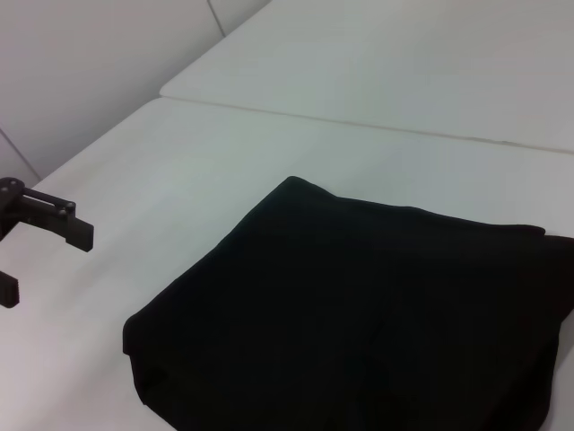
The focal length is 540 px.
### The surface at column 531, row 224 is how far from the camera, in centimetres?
That's 39.2 cm.

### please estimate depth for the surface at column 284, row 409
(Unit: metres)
Estimated at 0.351 m.

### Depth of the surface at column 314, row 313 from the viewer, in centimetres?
Looks like 39.9 cm.

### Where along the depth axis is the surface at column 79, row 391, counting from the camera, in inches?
Depth: 17.1 in.

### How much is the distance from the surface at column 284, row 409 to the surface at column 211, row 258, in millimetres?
I get 179 mm.

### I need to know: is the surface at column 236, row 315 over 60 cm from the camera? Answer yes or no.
No

